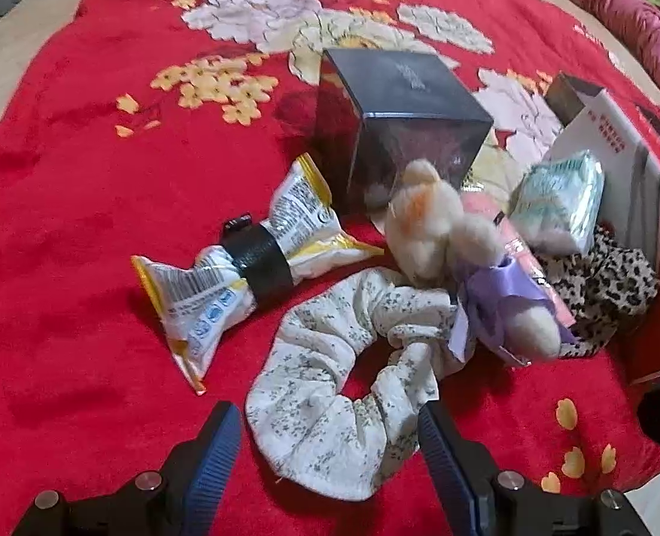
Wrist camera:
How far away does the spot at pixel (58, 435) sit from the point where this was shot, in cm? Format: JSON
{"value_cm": 12.2}
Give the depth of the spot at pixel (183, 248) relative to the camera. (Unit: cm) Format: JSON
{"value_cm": 17.0}
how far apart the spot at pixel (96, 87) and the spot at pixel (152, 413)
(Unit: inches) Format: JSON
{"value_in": 9.7}
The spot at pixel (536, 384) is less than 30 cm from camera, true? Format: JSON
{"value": true}
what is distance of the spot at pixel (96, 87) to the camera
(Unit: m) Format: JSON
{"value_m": 0.219}
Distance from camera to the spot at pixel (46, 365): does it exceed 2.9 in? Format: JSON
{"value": true}
